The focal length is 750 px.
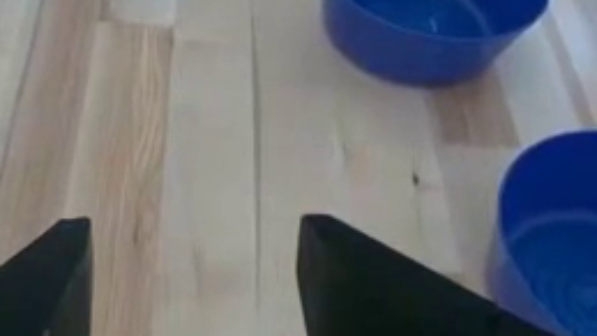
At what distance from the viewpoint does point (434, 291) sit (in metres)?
0.086

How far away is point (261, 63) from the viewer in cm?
42.1

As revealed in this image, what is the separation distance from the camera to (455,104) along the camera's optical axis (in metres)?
0.426

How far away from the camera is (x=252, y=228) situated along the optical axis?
1.158ft

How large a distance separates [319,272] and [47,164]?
0.283m

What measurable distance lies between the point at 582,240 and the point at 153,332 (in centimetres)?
20.2

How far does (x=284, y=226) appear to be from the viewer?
356mm

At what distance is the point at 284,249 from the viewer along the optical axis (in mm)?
349

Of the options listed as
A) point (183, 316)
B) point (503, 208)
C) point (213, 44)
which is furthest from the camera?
point (213, 44)

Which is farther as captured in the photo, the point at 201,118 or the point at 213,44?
the point at 213,44

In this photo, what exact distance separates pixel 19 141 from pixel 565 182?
0.846 feet

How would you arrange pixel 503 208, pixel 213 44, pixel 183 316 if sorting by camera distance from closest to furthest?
pixel 183 316, pixel 503 208, pixel 213 44

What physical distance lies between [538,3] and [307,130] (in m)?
0.144

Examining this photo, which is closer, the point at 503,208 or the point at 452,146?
the point at 503,208

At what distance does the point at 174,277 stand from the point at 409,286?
25.3 cm

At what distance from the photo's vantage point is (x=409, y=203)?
37.9 centimetres

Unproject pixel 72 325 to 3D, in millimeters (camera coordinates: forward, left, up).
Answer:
(83, 26, -18)

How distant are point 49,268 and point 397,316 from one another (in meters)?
0.038

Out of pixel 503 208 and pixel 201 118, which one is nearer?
pixel 503 208

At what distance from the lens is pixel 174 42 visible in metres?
0.420

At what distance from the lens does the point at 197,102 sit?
395 mm

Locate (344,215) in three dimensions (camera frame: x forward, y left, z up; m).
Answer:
(0.368, -0.020, -0.022)

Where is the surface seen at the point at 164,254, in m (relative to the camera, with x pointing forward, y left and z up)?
(0.335, 0.061, -0.039)
